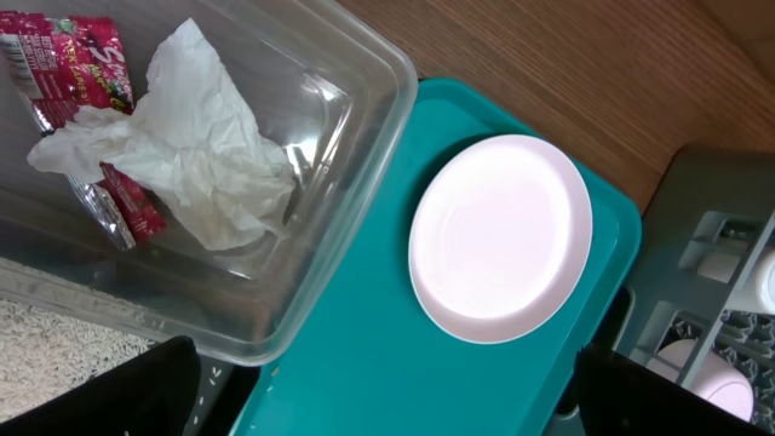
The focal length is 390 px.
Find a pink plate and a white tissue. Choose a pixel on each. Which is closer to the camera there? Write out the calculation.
Pink plate: at (501, 225), depth ≈ 35.7 cm
White tissue: at (189, 147), depth ≈ 24.1 cm
Compare the depths: 24.1 < 35.7
Closer: white tissue
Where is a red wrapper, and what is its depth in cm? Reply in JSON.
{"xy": [63, 53], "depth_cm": 22.0}
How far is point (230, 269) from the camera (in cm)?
29.3
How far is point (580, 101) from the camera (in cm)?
36.9
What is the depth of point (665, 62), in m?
0.393
